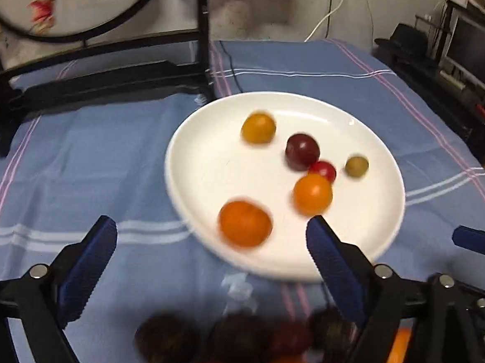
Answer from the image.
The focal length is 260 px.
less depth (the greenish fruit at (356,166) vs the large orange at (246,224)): the large orange
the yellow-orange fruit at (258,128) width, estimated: 39 mm
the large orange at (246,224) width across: 43 mm
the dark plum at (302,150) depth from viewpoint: 252 mm
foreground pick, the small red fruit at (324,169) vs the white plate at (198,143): the small red fruit
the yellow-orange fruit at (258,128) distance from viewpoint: 289 mm
